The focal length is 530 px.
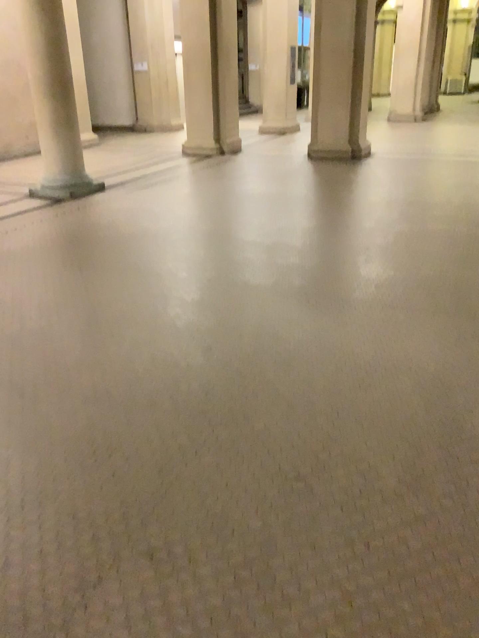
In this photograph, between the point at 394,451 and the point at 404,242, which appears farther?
the point at 404,242

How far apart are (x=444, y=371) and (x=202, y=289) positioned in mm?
1897

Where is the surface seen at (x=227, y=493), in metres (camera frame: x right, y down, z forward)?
(-0.04, 0.69, 2.01)

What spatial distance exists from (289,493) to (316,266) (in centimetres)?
270

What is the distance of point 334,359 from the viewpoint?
294 cm

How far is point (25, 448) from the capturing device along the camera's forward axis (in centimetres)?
229

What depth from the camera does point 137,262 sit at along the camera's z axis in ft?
15.3

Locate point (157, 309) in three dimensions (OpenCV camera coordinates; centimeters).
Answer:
(-57, -2, 369)

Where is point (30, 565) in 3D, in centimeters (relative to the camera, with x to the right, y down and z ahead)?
(-68, 83, 173)

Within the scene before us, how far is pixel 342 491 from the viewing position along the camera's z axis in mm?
2004

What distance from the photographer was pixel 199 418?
2451 millimetres

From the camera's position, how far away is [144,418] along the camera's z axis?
2461 mm

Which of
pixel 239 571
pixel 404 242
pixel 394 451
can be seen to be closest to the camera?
pixel 239 571

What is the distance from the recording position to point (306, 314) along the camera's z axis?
3547 millimetres

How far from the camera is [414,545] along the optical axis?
1.76 m

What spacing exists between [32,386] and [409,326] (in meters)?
2.24

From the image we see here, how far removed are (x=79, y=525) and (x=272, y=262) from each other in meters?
3.07

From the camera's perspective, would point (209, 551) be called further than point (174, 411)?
No

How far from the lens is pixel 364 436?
2305 millimetres

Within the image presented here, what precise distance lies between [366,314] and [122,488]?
2.08 metres

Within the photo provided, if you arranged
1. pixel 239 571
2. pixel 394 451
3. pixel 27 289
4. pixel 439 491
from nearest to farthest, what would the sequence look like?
pixel 239 571, pixel 439 491, pixel 394 451, pixel 27 289

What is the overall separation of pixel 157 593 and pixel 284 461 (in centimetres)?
74

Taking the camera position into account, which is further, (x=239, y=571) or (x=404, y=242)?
(x=404, y=242)
